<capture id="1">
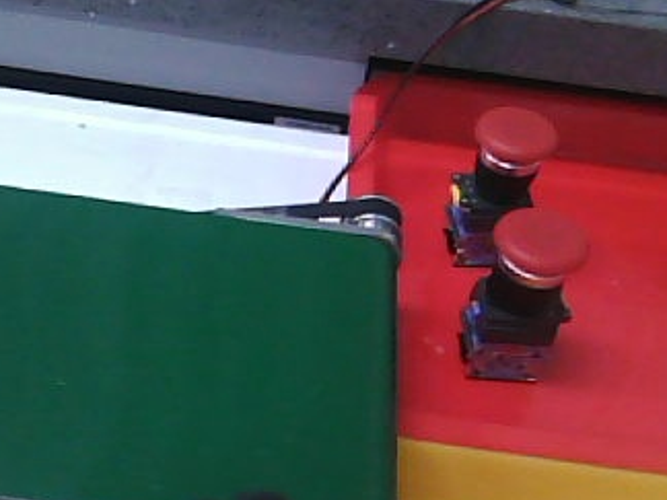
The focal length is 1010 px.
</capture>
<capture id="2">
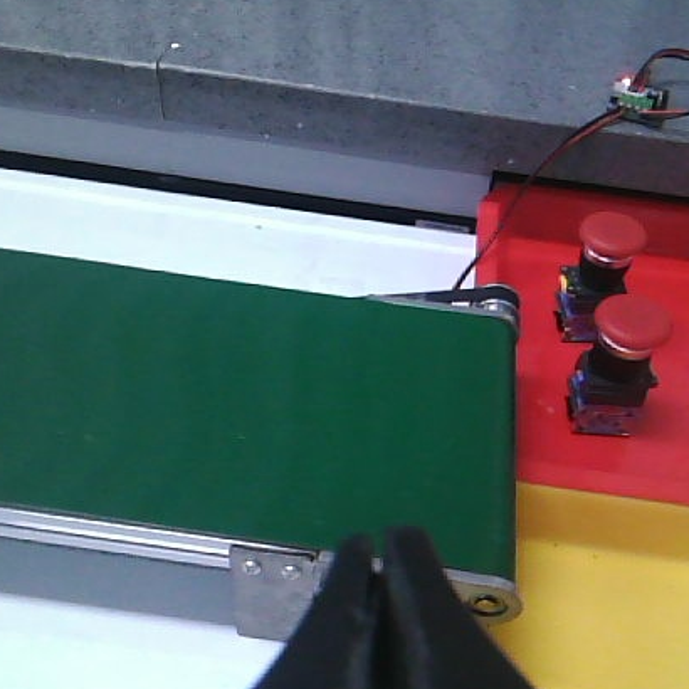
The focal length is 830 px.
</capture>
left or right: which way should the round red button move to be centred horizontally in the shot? left
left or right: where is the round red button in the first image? right
